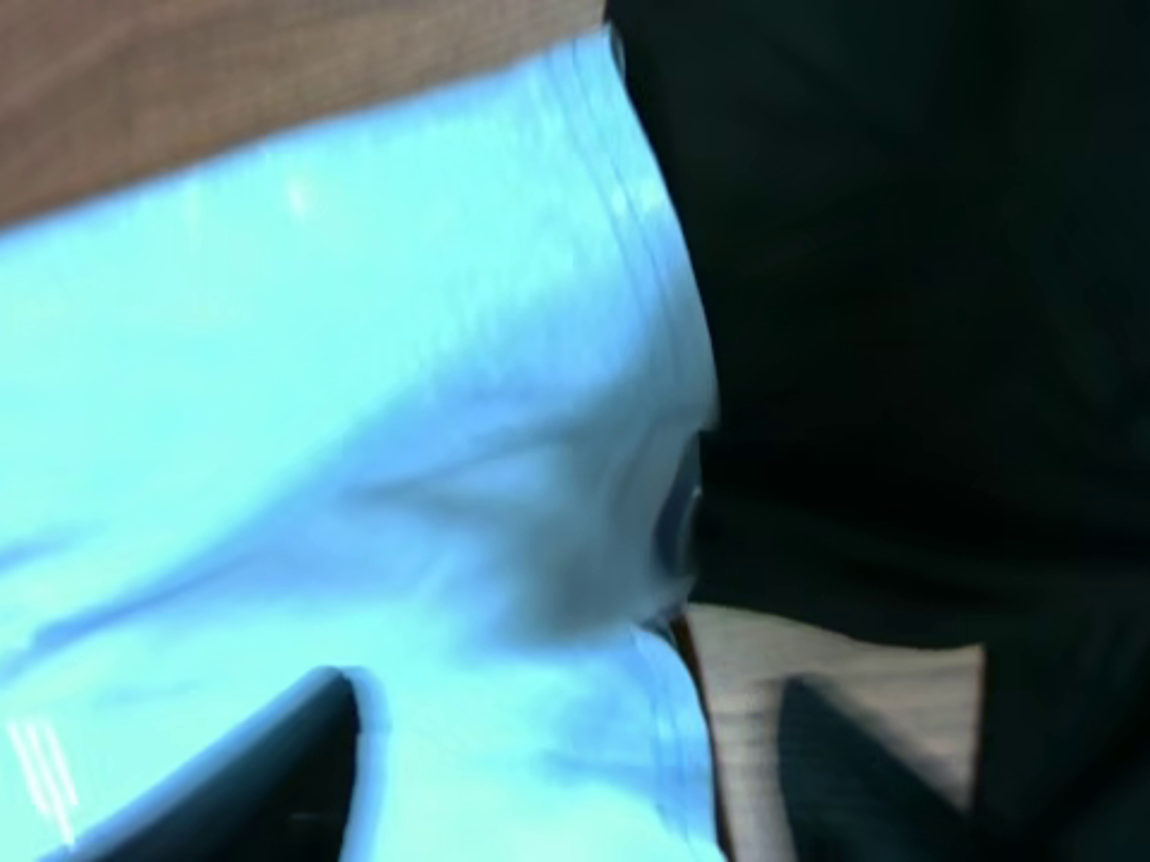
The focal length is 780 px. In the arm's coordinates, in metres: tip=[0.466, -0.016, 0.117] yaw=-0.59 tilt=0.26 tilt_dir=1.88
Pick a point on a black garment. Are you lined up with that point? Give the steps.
Black garment: pixel (1007, 190)
Spot straight below the gripper: (661, 442)
Gap right in the picture ≈ 0.074 m
Gap up in the picture ≈ 0.064 m
Picture right, in the arm's axes = (cos(yaw), sin(yaw)) = (cos(-0.59), sin(-0.59)) = (0.831, -0.556)
Picture up, in the arm's axes = (-sin(yaw), cos(yaw)) = (0.556, 0.831)
Move = gap right × picture right + gap up × picture up = 0.074 × (0.831, -0.556) + 0.064 × (0.556, 0.831) = (0.097, 0.012) m
Goal = tip + move = (0.466, -0.016) + (0.097, 0.012) = (0.563, -0.004) m
Length of the move = √(0.097² + 0.012²) = 0.098 m
Lined up (within 0.02 m)? 0.098 ≥ 0.02, so no
